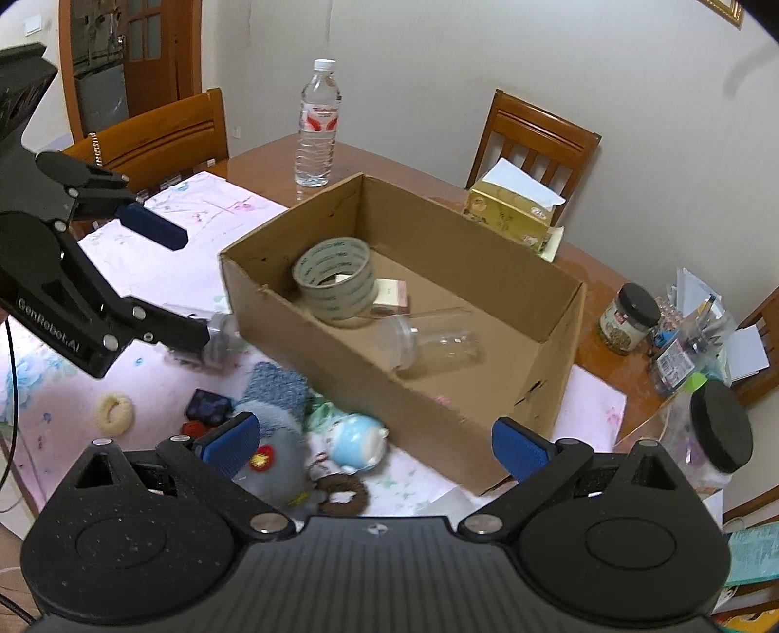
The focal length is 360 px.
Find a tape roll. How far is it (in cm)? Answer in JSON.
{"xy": [339, 255], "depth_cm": 40.2}
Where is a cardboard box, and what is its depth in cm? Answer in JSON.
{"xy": [526, 304], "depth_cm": 38.6}
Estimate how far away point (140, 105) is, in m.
1.699
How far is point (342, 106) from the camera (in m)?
1.326
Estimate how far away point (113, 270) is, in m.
0.384
